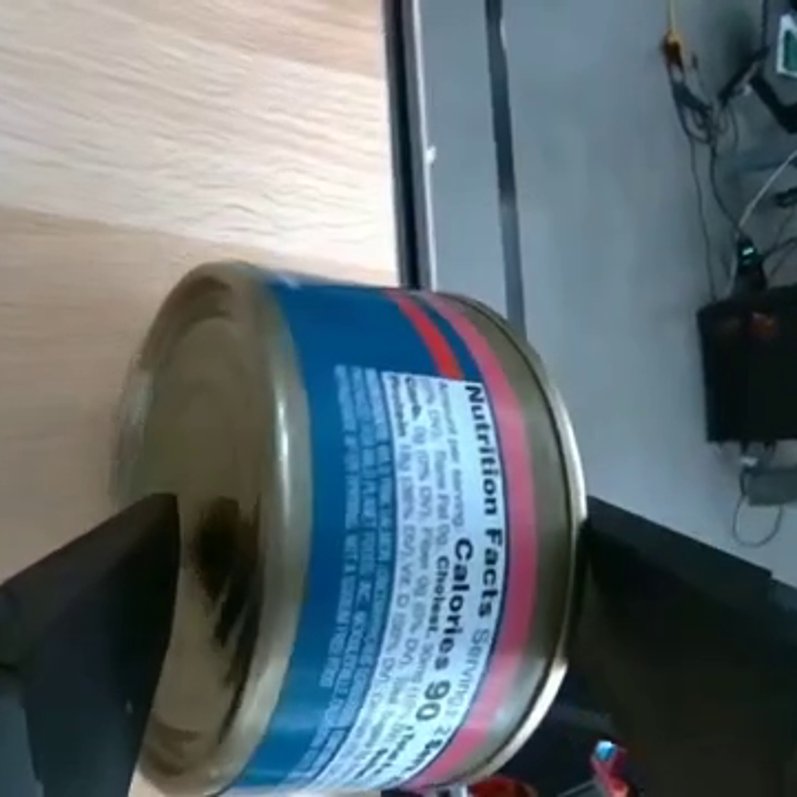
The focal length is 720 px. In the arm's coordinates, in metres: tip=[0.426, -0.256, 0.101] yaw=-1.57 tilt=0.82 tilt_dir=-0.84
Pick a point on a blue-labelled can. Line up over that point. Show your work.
Blue-labelled can: pixel (404, 532)
Going straight down, the gripper lands at: (372, 524)
Error right in the picture ~ -0.015 m, after correcting for the viewing angle (in raw pixels, the point is right of the landing spot)
Error up in the picture ~ 0.000 m
Picture right, in the arm's axes = (cos(yaw), sin(yaw)) = (cos(-1.57), sin(-1.57)) = (0.001, -1.000)
Picture up, in the arm's axes = (-sin(yaw), cos(yaw)) = (1.000, 0.001)
Move = error right * picture right + error up * picture up = -0.015 * (0.001, -1.000) + 0.000 * (1.000, 0.001) = (0.000, 0.015) m
Goal = tip + move = (0.426, -0.256) + (0.000, 0.015) = (0.426, -0.241) m
Length of the move = sqrt(0.000**2 + 0.015**2) = 0.015 m
Lined up before moving (within 0.02 m)? 0.015 < 0.02, so yes
